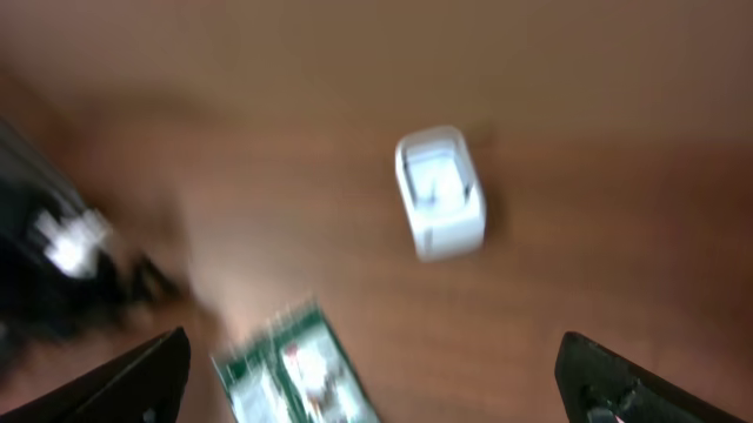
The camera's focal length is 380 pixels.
<question>How far away along the pointing direction is the pale green packet at <288, 380> from the gripper fingertips? (Unit: inches) Round it. Tell me briefly.</question>
<answer>9 inches.</answer>
<question>How far should you strafe to line up with the pale green packet at <288, 380>? (Unit: inches) Round it. Tell me briefly.</question>
<answer>4 inches left.</answer>
